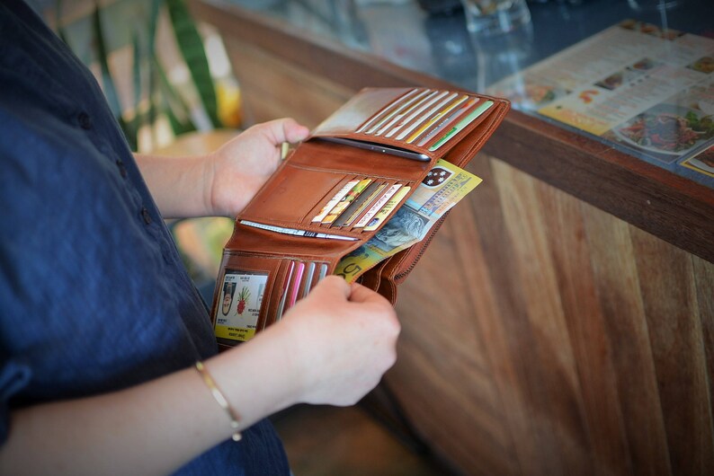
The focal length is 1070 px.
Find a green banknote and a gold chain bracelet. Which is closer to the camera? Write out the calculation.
Green banknote: pixel (412, 219), depth ≈ 86.3 cm
Gold chain bracelet: pixel (220, 399), depth ≈ 69.9 cm
Comparison: 69.9 < 86.3
Closer to the camera: gold chain bracelet
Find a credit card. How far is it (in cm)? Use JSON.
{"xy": [435, 119], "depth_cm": 88.8}
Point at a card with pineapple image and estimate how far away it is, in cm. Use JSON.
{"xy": [239, 304], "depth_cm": 86.7}
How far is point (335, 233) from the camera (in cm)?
85.0
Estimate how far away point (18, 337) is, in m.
0.690
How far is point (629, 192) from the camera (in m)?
0.884
